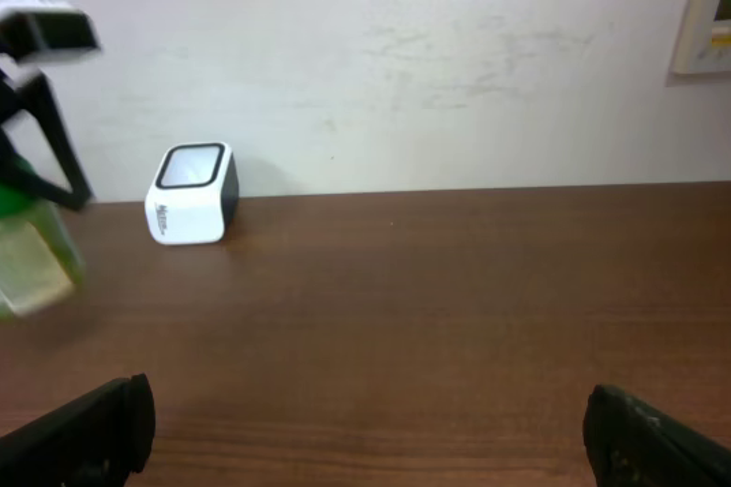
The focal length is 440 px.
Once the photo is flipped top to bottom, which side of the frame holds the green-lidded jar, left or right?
left
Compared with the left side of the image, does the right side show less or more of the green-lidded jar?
less
